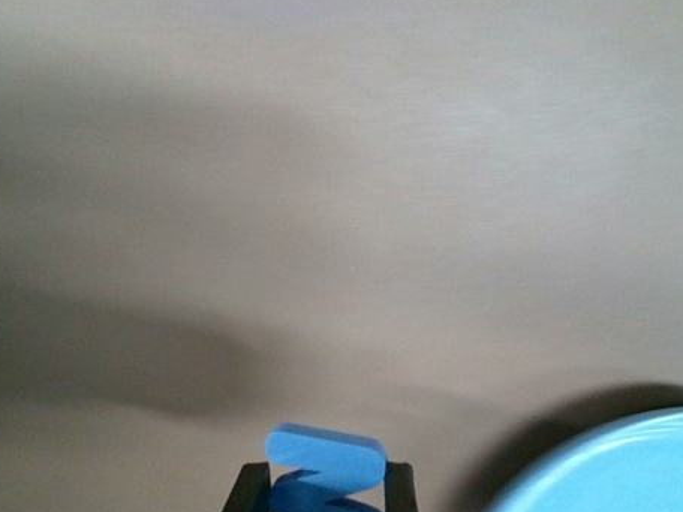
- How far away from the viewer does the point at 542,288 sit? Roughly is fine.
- 23 cm
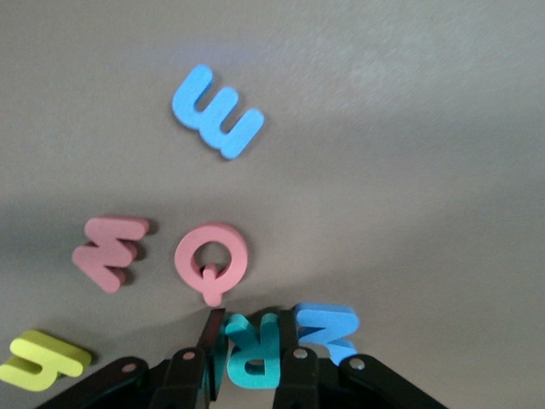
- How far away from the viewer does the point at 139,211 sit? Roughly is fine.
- 15 cm
